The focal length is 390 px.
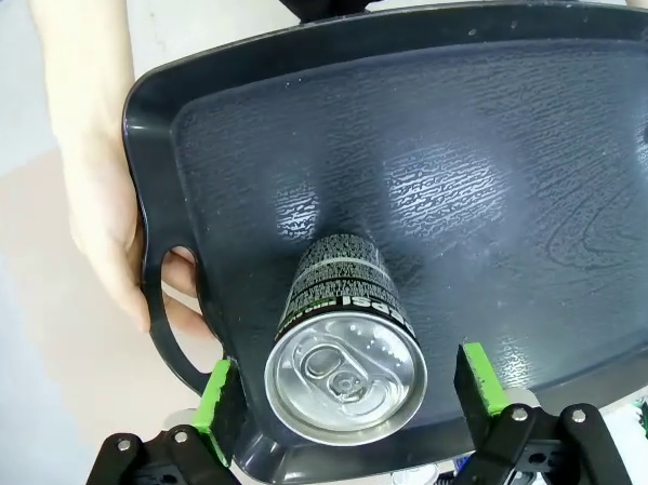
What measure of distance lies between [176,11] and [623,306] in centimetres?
146.7

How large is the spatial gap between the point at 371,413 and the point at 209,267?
144 millimetres

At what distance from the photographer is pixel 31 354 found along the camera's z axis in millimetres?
497

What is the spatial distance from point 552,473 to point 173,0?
1.529 meters

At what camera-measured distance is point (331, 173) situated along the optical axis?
0.693 ft

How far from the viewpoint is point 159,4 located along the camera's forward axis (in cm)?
114.3

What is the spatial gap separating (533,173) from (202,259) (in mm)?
208

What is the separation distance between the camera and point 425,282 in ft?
0.750

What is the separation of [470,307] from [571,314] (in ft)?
0.270

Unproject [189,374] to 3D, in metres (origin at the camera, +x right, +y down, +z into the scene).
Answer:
(-0.083, 0.082, 0.225)

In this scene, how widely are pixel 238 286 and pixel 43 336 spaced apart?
0.470 metres

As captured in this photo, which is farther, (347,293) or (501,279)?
(501,279)

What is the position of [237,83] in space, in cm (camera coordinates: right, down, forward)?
(-4.7, -8.7, 19.9)

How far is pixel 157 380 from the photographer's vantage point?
0.487 meters

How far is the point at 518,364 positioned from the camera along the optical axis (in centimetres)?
24.5

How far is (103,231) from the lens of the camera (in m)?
0.185

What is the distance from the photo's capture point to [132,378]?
19.24 inches

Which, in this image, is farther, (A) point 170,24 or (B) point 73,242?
(A) point 170,24

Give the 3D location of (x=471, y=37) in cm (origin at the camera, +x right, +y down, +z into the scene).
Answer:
(8.2, -11.5, 18.8)

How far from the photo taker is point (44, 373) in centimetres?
50.4

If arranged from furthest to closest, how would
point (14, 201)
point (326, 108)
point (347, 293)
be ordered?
point (14, 201), point (326, 108), point (347, 293)

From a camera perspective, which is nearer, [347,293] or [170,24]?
[347,293]

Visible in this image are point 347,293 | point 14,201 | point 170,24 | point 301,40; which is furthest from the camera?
point 170,24
